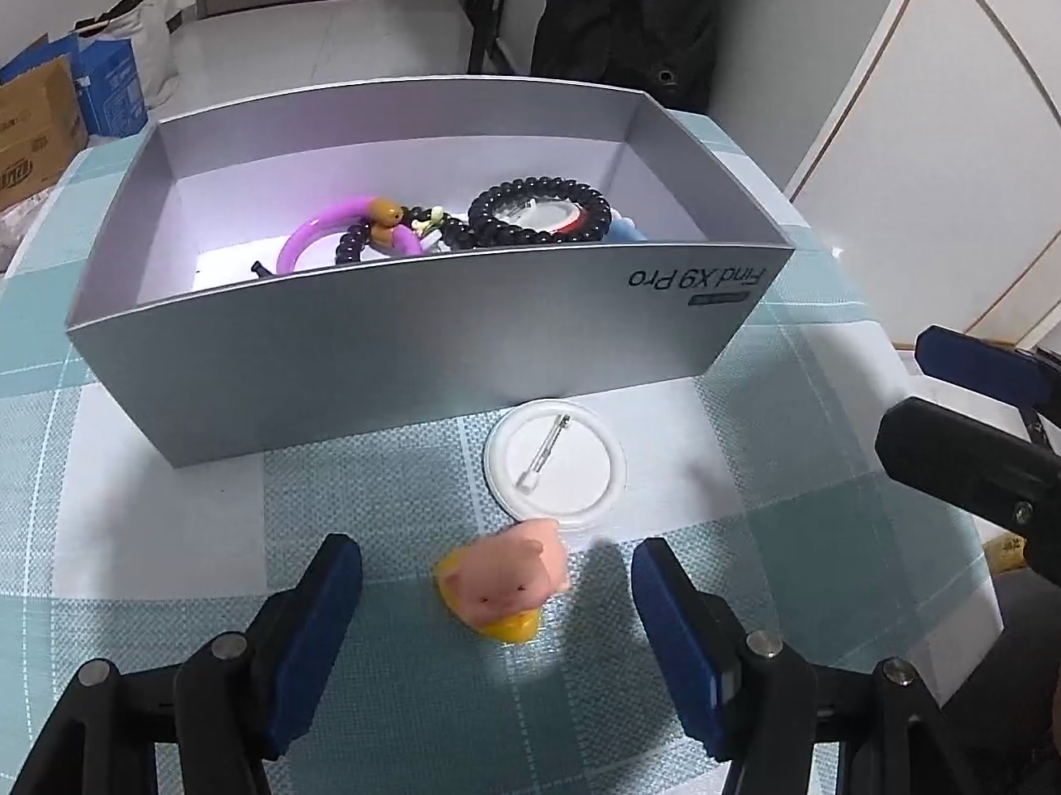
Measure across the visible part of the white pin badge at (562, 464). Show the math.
True span ≈ 4.2 cm
Opposite edges: (482, 449), (625, 476)
Span in the image = √((625 − 482)² + (476 − 449)²) = 146 px
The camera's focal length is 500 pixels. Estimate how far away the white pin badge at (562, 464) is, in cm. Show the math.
Distance = focal length × true span / span in the image = 500 × 4.2 / 146 = 14.4 cm
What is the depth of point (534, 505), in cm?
13.4
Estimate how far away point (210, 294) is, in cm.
8.0
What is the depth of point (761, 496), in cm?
14.7
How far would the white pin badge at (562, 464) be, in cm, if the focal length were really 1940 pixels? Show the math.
Distance = focal length × true span / span in the image = 1940 × 4.2 / 146 = 55.8 cm
